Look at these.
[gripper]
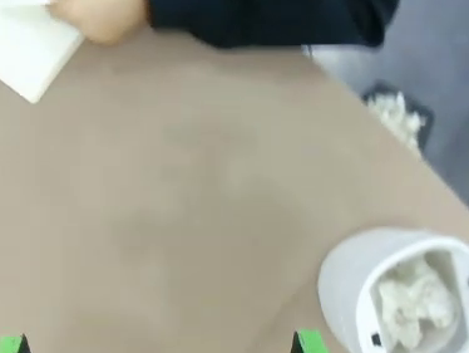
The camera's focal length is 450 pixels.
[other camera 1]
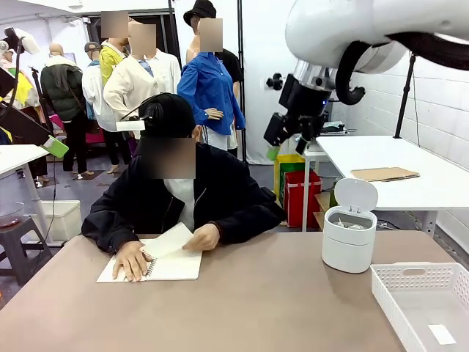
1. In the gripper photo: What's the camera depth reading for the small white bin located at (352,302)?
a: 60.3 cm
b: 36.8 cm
b
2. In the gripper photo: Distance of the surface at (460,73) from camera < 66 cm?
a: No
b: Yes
a
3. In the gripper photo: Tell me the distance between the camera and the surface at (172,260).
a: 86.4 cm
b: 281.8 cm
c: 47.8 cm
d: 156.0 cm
c
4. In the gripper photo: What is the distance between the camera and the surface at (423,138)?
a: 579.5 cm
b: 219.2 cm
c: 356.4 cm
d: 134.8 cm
d
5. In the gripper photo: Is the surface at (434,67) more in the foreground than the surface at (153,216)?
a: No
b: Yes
a
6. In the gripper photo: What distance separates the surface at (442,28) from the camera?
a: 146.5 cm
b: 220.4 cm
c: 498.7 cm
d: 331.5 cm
a
